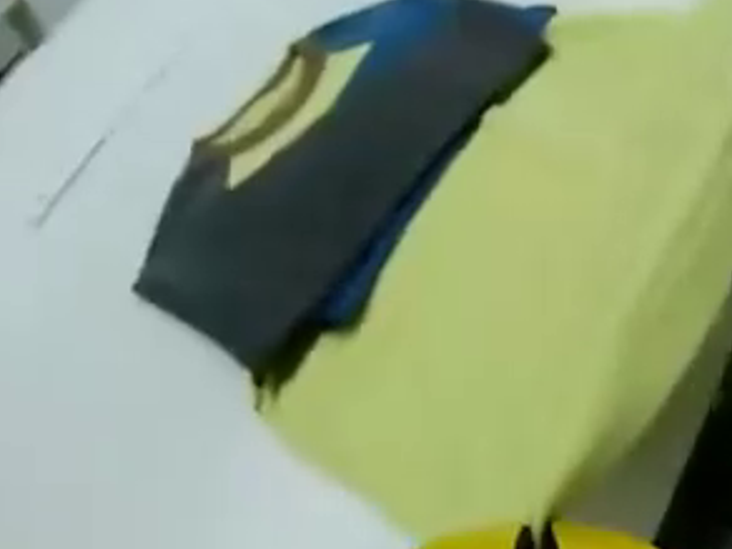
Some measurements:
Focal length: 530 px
What's the range from the camera to pixel (567, 81)? 32.4 centimetres
What's the range from the camera to pixel (314, 317)? 29.4 centimetres
What's the range from the camera to pixel (429, 264)? 28.7 centimetres
What's the range from the camera to pixel (364, 179)? 32.9 centimetres
What's the range from the camera to pixel (465, 495)? 22.2 centimetres
What's the range from the camera to pixel (678, 339)? 13.4 centimetres
What's the camera's distance to pixel (673, 537)? 18.6 centimetres
Report the point-to-point distance between pixel (465, 495) and pixel (364, 179). 19.5 centimetres
